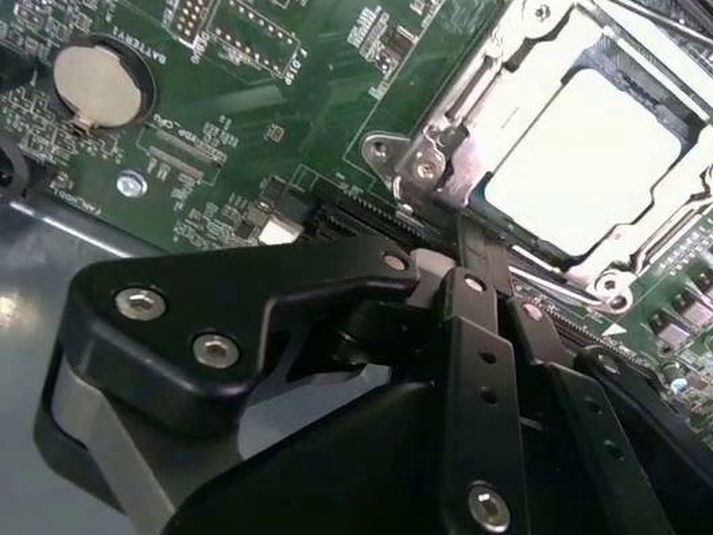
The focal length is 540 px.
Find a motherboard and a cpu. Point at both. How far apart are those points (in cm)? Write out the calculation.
Motherboard: at (271, 117), depth ≈ 14.2 cm
Cpu: at (582, 158), depth ≈ 14.4 cm
Gap across the image ≈ 8.4 cm
Depth gap = 14.4 - 14.2 = 0.2 cm
Straight-line distance = sqrt(gap across the image^2 + depth gap^2) = sqrt(8.4^2 + 0.2^2) = 8.4 cm
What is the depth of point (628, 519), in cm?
7.0
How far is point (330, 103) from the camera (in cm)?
14.1
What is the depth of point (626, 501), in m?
0.073
